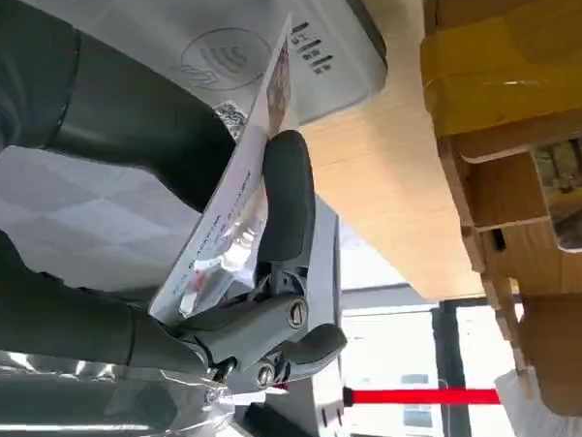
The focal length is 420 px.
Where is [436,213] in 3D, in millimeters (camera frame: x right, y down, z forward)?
(110, -4, 326)

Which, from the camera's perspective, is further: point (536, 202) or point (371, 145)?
point (371, 145)

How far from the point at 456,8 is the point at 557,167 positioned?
0.237ft

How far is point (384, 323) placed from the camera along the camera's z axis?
137.46 inches

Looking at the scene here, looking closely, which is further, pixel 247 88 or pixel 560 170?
pixel 247 88

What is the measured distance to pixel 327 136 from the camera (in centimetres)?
23.8

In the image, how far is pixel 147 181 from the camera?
184.4 centimetres

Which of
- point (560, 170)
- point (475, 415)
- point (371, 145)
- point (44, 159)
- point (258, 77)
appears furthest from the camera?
point (475, 415)

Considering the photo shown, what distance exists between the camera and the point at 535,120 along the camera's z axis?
12.2cm

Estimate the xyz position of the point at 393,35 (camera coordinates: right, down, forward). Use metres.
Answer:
(0.041, -0.074, 0.172)

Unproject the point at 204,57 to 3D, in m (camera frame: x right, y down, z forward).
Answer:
(-0.030, -0.056, 0.144)

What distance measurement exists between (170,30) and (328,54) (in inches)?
2.08

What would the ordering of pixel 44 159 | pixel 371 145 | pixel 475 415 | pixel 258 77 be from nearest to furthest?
pixel 258 77, pixel 371 145, pixel 44 159, pixel 475 415

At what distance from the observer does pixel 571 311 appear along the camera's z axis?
0.223 metres

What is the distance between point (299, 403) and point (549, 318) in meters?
0.991

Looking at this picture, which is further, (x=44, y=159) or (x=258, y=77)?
(x=44, y=159)

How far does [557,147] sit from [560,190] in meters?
0.020

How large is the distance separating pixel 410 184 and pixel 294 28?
0.175 meters

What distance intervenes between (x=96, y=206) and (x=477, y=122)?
2.227 metres

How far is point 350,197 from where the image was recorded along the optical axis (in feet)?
0.999

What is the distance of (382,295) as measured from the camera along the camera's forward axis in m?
3.296

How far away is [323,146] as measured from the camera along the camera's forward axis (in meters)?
0.249

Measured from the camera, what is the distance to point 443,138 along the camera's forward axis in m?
0.131
